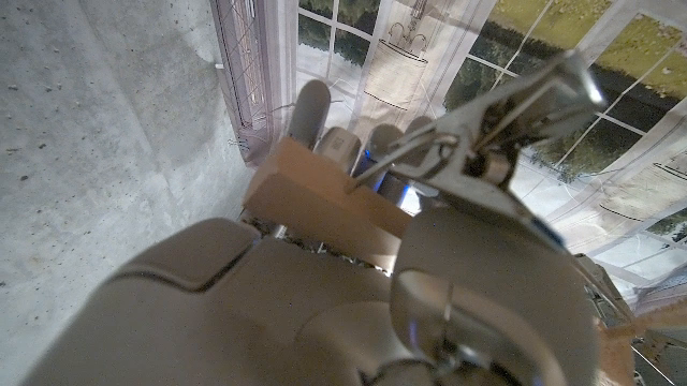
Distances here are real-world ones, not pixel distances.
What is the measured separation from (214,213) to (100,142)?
68.6 cm

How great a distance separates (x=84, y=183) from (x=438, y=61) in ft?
2.56

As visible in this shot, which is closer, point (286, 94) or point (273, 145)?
point (286, 94)

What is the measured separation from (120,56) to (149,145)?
215mm

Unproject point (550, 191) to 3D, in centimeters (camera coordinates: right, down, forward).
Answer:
(45.4, -2.1, 53.5)

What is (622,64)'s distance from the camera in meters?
0.40

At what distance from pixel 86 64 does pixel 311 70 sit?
1.406ft

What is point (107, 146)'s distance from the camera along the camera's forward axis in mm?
530

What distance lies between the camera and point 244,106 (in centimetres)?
73.8

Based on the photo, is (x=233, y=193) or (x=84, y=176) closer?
(x=84, y=176)

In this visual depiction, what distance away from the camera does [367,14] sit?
47.8 cm

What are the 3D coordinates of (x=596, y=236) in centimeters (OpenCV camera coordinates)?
(60.5, 7.9, 58.1)

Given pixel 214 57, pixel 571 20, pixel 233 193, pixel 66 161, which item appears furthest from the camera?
pixel 233 193

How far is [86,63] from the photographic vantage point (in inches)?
17.25

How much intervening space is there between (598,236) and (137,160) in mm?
1170

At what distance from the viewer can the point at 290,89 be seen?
662 millimetres

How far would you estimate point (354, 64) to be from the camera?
55.0 centimetres

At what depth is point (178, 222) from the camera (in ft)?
2.96

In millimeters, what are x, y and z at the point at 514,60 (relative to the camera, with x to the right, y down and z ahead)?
(308, -240, 440)

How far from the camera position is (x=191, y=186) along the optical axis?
0.90m

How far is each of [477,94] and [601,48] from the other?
0.18 meters

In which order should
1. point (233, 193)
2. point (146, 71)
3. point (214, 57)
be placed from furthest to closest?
point (233, 193)
point (214, 57)
point (146, 71)

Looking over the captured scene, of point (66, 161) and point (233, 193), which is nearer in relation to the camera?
point (66, 161)
